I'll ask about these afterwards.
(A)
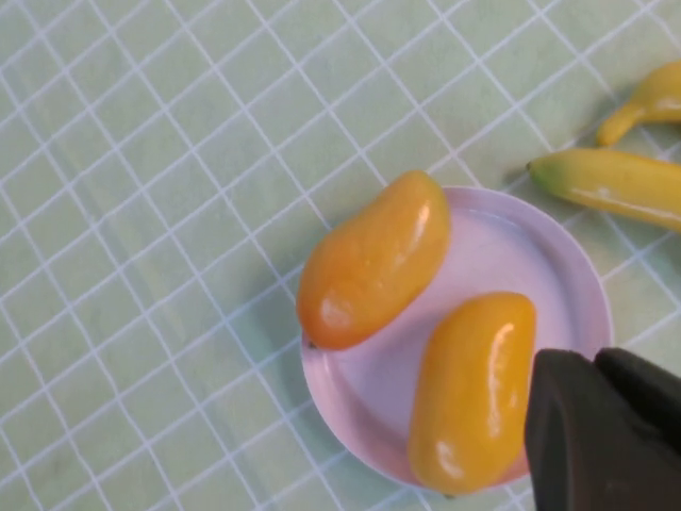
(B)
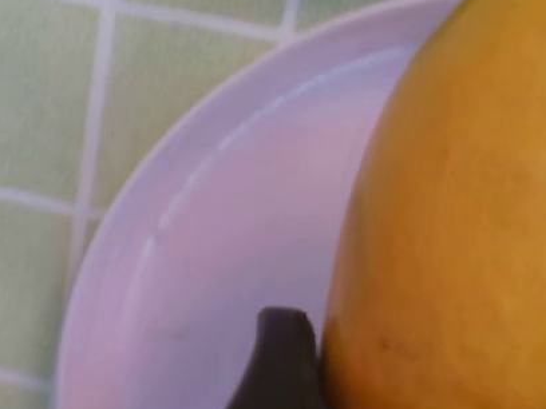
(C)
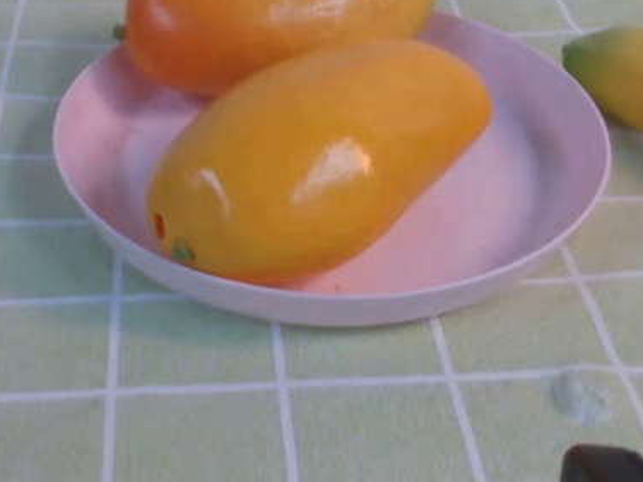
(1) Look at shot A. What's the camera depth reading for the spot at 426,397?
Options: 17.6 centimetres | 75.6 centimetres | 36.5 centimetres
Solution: 36.5 centimetres
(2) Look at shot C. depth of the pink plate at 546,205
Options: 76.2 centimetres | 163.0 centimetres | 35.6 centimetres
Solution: 35.6 centimetres
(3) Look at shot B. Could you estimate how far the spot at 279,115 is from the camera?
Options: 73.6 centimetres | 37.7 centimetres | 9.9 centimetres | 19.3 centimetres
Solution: 19.3 centimetres
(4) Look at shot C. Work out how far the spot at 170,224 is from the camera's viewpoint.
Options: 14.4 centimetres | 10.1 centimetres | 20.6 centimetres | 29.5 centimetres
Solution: 29.5 centimetres
